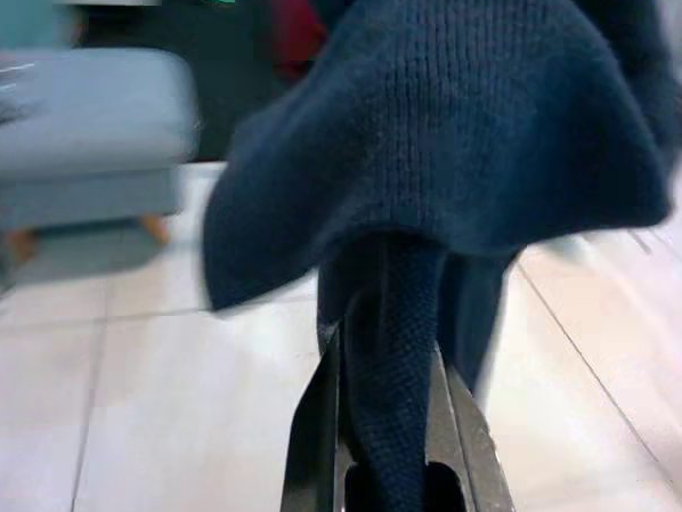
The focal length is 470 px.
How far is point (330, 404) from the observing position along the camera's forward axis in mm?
69

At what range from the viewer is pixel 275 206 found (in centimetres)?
9.0

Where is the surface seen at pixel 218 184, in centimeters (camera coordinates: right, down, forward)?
(-2.8, -1.7, 10.9)

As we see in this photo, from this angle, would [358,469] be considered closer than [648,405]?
Yes

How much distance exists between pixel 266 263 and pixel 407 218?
0.04 metres

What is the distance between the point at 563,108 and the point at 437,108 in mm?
24

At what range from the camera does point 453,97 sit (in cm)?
6.9

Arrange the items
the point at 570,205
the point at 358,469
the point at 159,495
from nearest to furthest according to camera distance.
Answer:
the point at 358,469 < the point at 570,205 < the point at 159,495

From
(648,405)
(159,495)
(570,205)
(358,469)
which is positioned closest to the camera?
(358,469)

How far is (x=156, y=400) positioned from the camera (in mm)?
925

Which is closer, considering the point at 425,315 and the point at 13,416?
the point at 425,315

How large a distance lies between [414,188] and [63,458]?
98.9cm

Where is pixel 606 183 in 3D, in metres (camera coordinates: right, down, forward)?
(0.047, -0.013, 0.082)

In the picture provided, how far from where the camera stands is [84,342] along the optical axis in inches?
39.18

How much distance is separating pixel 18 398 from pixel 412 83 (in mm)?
1079

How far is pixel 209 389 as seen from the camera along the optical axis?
0.95 m

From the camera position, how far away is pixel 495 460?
0.215ft

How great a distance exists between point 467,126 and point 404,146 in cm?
1.0

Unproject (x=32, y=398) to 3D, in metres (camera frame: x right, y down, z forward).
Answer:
(-0.592, 0.274, 0.896)

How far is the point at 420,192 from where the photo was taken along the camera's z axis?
0.07m

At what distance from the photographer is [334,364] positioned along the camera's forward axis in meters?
0.07

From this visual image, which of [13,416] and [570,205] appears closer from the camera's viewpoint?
[570,205]

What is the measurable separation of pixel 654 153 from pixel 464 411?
5.4cm
